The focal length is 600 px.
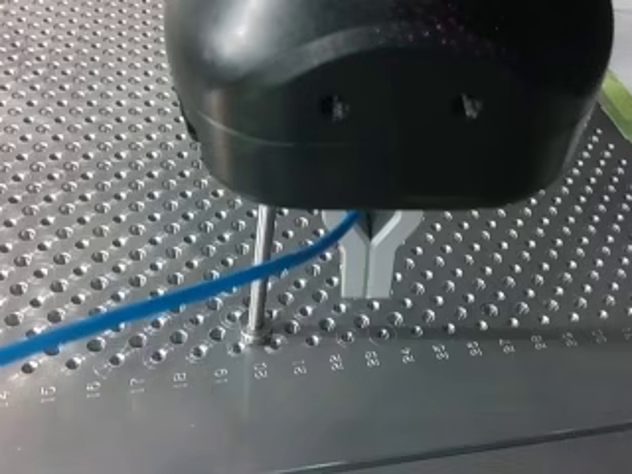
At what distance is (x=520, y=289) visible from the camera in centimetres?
36.8

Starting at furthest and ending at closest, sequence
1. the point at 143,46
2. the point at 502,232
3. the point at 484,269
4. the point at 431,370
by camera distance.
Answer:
1. the point at 143,46
2. the point at 502,232
3. the point at 484,269
4. the point at 431,370

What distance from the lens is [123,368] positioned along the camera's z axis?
295 mm

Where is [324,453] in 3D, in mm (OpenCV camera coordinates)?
(4, 101, 278)

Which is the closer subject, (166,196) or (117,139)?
(166,196)

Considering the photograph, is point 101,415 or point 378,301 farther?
point 378,301

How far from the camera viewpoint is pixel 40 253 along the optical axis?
33.9 cm

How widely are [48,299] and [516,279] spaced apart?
0.272 meters

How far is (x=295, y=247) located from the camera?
0.367 metres

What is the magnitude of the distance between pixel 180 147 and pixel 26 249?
4.97 inches

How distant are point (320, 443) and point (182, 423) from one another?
0.066 metres

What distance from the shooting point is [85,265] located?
337mm

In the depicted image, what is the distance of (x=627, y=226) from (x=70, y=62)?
43.2 cm

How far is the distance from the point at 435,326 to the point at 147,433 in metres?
0.164

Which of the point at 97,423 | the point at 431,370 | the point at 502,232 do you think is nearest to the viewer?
the point at 97,423

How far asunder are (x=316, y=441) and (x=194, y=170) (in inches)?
8.05

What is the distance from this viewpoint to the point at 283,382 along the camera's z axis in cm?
30.2

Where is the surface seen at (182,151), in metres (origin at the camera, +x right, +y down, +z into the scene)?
(-0.092, -0.059, 0.417)

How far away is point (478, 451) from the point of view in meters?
0.290

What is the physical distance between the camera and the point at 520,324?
0.348 m

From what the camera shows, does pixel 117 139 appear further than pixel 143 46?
No

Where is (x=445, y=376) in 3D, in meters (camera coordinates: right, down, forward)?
(0.069, 0.074, 0.317)

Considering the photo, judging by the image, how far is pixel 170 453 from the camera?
26.9 centimetres
